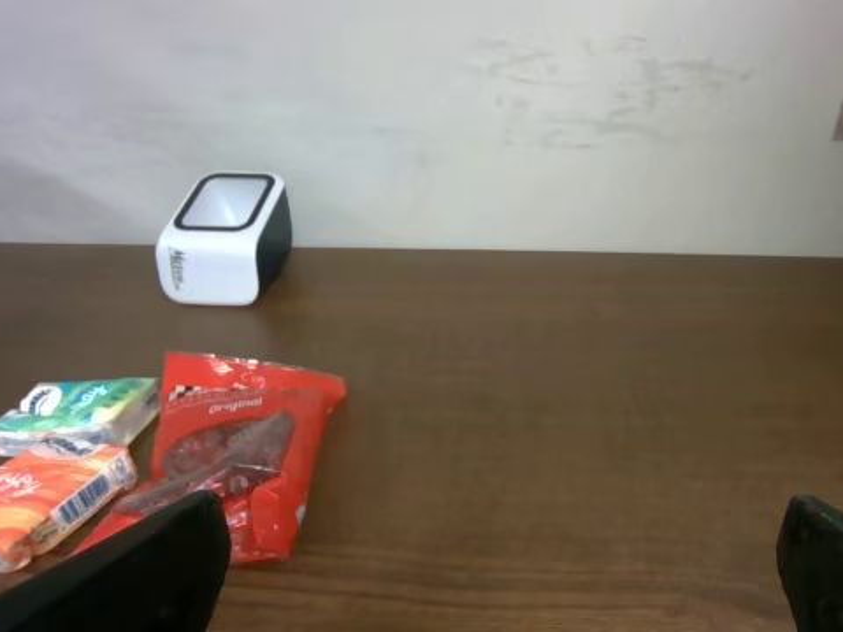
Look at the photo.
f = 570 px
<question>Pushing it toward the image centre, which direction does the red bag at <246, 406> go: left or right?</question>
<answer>right</answer>
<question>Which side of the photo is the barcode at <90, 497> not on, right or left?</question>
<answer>right</answer>
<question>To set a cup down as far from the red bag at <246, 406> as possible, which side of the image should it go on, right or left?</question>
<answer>right</answer>
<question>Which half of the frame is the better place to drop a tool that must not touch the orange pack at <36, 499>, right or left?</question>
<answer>right</answer>
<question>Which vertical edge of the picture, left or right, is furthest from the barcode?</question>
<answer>right</answer>
